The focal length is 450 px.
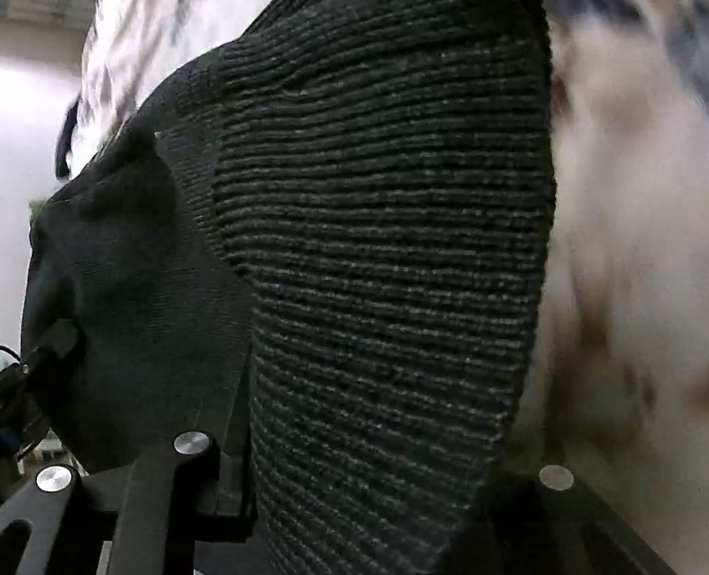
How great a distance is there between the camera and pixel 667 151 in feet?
0.414

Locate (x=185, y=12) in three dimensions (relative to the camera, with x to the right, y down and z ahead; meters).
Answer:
(-0.176, -0.295, 0.401)

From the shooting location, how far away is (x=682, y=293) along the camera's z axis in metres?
0.123

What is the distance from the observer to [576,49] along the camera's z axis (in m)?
0.147

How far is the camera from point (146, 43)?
0.478 m

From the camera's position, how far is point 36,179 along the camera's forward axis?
1642 mm

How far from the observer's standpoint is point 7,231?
1.582m

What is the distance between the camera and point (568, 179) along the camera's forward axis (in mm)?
156

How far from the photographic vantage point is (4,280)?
1583 mm

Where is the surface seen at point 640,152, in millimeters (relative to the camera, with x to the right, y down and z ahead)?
(104, -44, 134)

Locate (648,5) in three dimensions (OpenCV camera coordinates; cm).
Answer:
(11.6, -10.0, 12.0)

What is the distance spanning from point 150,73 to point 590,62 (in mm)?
493

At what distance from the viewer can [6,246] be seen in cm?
158.5
